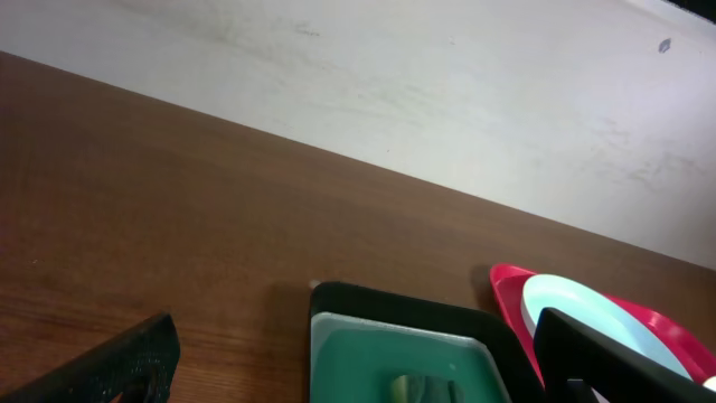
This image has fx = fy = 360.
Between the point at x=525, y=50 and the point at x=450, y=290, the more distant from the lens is the point at x=525, y=50.
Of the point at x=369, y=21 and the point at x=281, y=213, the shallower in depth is the point at x=281, y=213.
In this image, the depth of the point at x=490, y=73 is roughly 0.58 m.
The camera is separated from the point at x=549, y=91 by 0.60 m.
